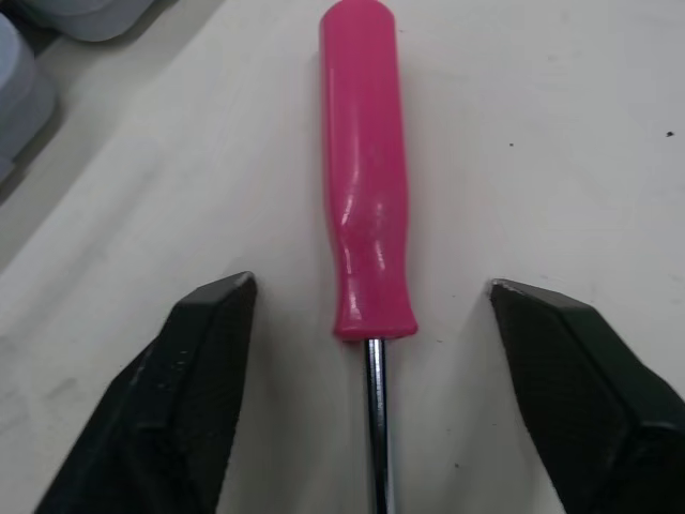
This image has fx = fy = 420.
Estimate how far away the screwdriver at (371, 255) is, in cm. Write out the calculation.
Real span ≈ 1.6 cm
Opposite edges: (335, 258), (404, 254)
Span in pixels = sqrt((404 - 335)^2 + (258 - 254)^2) = 69 px
Distance from the camera = focal length * real span / span in pixels = 420 * 1.6 / 69 = 9.7 cm
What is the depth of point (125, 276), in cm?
10.5
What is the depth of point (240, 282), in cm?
9.2
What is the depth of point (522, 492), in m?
0.090
